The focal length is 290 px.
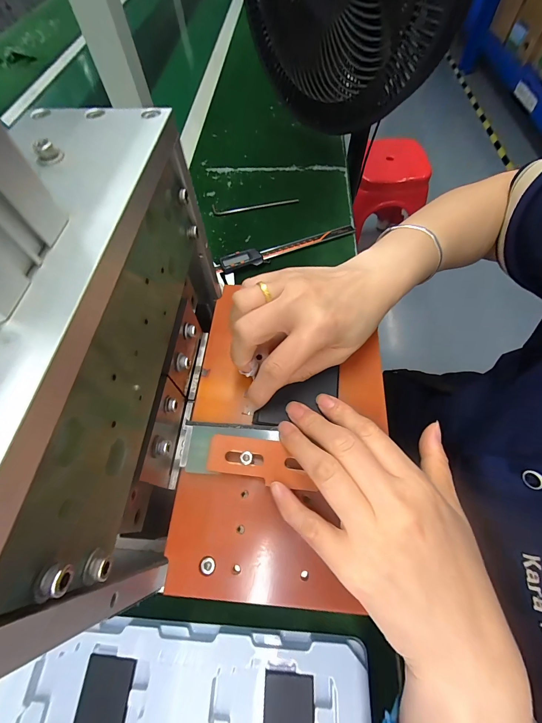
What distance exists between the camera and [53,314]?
10.2 cm

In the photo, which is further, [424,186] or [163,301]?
[424,186]

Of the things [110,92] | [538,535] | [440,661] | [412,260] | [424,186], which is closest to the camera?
[440,661]

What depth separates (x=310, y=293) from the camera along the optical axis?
0.185m

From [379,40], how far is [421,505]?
0.549 metres

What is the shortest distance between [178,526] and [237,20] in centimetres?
92.8

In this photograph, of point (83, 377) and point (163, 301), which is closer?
point (83, 377)

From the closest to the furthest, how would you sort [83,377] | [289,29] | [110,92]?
[83,377], [110,92], [289,29]

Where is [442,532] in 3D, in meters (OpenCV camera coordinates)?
(0.085, 0.085, 0.146)

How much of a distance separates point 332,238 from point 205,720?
0.526m

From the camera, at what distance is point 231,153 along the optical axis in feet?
1.932

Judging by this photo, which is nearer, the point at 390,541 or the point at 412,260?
the point at 390,541

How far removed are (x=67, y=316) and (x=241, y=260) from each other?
344mm

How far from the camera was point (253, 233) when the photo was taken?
1.552 ft

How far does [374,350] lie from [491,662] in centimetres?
17.0

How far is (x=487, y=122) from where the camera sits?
6.058 ft

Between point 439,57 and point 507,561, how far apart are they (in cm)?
56.6

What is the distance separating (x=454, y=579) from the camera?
0.460 ft

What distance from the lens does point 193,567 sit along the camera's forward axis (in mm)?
171

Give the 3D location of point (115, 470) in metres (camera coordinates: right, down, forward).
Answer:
(-0.065, 0.046, 0.123)

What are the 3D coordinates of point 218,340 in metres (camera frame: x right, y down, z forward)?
(-0.043, -0.017, 0.240)

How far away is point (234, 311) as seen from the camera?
18.4cm

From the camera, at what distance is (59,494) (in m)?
0.096
